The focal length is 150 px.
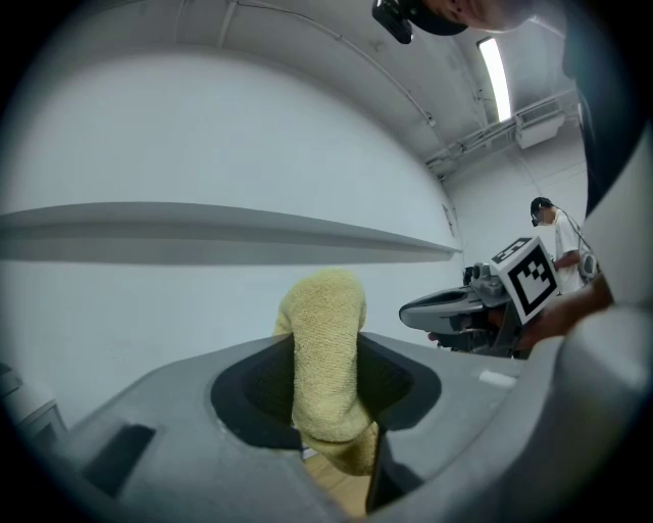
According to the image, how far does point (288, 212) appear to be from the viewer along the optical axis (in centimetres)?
52.1

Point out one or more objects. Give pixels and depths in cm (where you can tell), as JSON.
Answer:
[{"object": "cloth", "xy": [327, 352], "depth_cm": 9.0}, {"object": "person", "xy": [560, 230]}]

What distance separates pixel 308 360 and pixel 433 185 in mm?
2938

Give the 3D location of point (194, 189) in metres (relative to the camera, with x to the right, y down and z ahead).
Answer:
(-0.397, -0.210, 0.358)

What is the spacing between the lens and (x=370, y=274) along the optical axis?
92.3cm

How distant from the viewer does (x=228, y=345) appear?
0.451 meters

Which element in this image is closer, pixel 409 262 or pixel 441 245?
pixel 409 262

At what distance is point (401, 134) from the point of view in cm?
177.7

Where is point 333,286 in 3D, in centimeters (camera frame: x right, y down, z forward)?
(0.4, 1.7, 9.6)

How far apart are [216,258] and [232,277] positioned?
0.089 metres

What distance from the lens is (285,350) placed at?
0.087 metres

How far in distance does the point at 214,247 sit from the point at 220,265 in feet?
0.228

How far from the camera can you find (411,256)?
1.283 meters

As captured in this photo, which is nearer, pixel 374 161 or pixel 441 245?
pixel 374 161

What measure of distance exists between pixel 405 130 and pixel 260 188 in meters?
2.451

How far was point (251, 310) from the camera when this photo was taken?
0.528 metres

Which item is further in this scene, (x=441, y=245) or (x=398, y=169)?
(x=441, y=245)

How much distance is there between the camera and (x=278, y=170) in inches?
21.23
